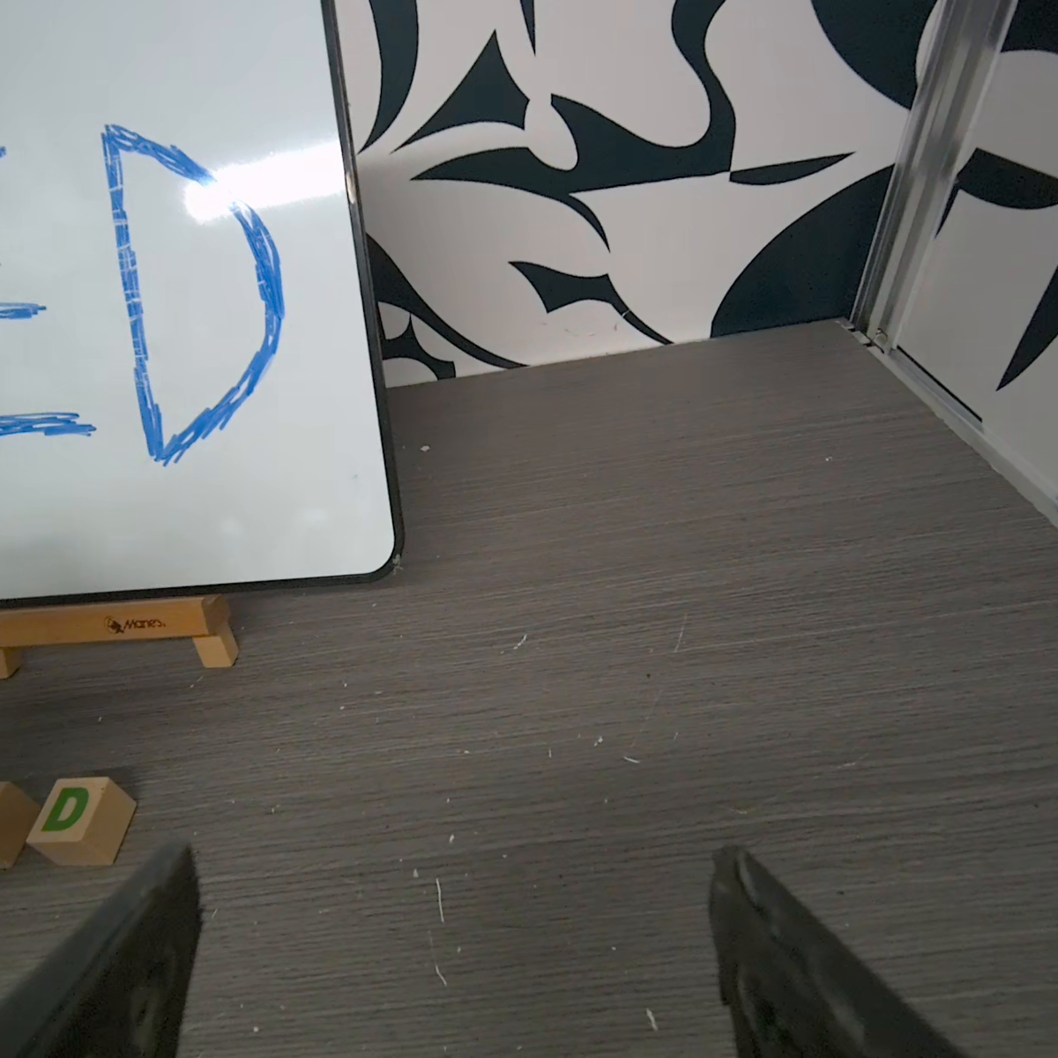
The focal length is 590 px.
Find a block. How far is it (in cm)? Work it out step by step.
Position in the image: (83, 821)
Edge pixels: (47, 801), (121, 841)
Span in the image = √((121 − 47)² + (841 − 801)²) = 84 px
Physical span ≈ 4.1 cm
Distance = focal length × physical span / span in the image = 590 × 4.1 / 84 = 28.8 cm
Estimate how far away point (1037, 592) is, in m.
0.328
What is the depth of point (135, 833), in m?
0.312
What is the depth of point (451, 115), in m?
0.477
